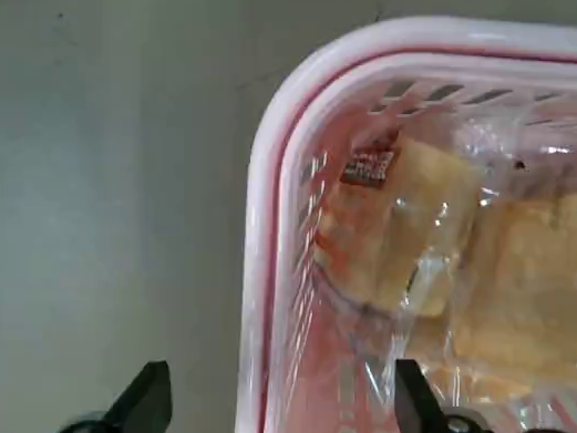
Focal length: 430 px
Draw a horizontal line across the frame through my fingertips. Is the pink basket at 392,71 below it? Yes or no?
no
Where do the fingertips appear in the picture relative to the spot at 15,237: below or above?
below
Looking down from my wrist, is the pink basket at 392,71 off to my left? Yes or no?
no
